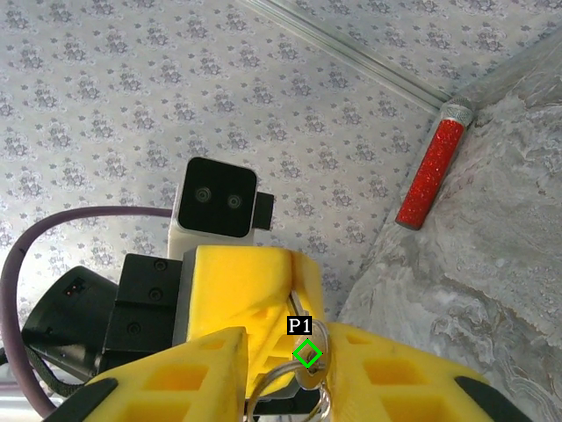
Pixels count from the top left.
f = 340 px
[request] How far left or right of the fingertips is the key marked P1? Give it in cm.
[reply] Right: 0.6 cm.
